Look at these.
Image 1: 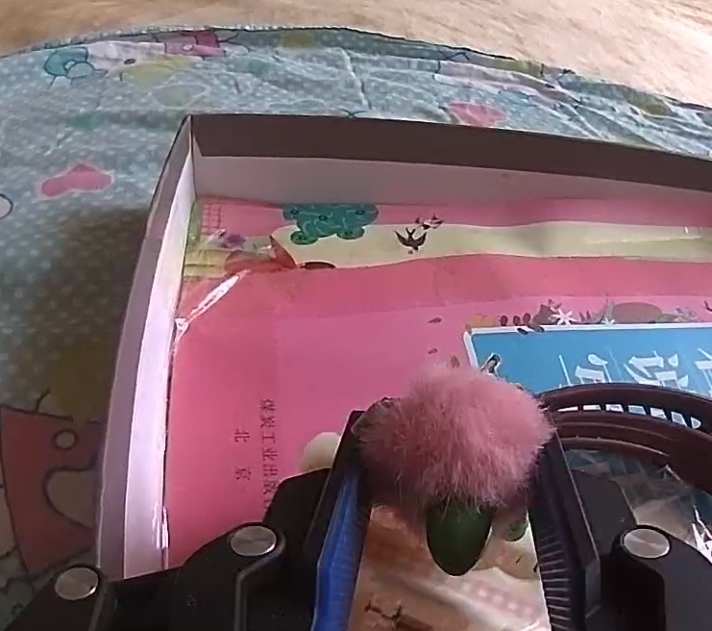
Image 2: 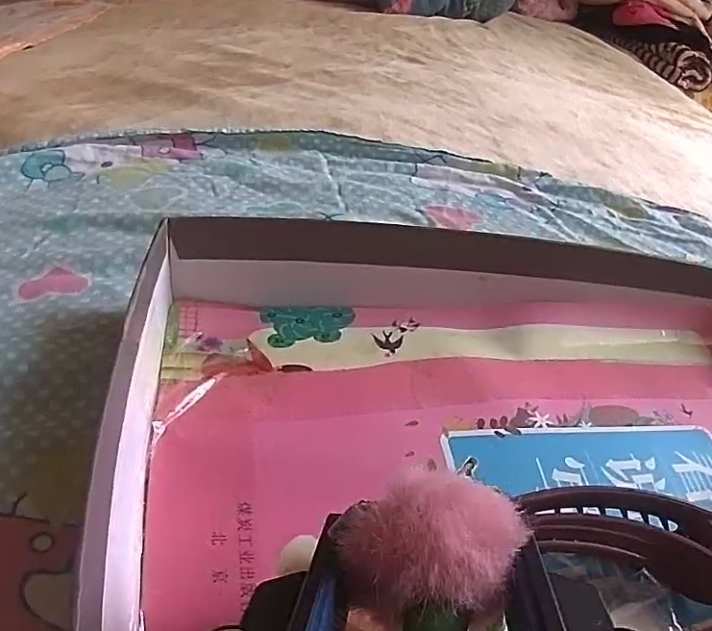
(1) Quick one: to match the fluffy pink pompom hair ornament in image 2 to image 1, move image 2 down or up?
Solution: Up
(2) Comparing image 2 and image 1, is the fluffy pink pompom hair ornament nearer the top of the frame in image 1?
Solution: Yes
